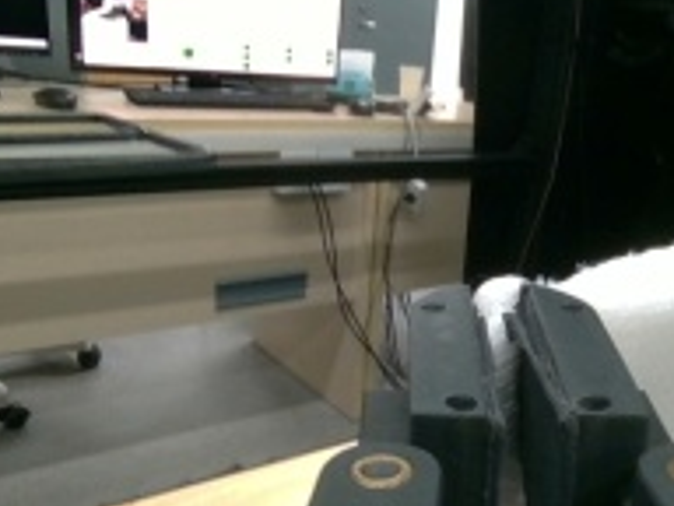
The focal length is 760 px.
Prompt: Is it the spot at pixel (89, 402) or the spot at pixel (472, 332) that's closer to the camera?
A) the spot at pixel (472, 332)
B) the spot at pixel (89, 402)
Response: A

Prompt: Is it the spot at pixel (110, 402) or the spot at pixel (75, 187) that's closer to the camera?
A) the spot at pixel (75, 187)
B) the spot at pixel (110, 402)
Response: A

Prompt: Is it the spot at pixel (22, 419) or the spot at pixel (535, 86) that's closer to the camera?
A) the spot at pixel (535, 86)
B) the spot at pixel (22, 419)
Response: A

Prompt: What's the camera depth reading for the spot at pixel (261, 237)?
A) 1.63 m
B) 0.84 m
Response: A

